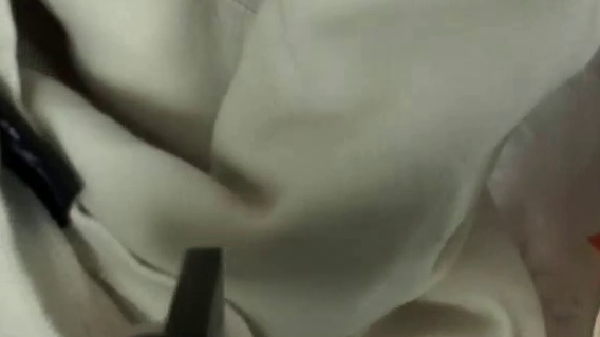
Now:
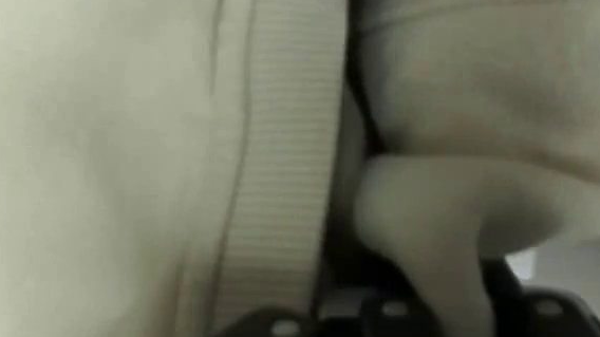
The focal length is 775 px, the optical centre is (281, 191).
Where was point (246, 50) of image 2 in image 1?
out of view
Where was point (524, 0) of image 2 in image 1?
out of view
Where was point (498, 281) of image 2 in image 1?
on the gripper
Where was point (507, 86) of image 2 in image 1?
out of view
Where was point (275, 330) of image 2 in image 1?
on the gripper
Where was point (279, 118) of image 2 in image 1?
out of view
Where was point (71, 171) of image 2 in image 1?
out of view
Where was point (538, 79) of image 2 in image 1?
out of view
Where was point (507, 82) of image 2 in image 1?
out of view
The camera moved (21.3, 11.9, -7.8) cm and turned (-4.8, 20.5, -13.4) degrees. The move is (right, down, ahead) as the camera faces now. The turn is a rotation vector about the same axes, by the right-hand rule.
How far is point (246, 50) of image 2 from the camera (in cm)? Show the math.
Match in image 1: out of view, so can't triangulate
Estimated depth ≈ 13.6 cm
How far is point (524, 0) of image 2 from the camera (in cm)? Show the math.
Match in image 1: out of view, so can't triangulate
Estimated depth ≈ 14.0 cm
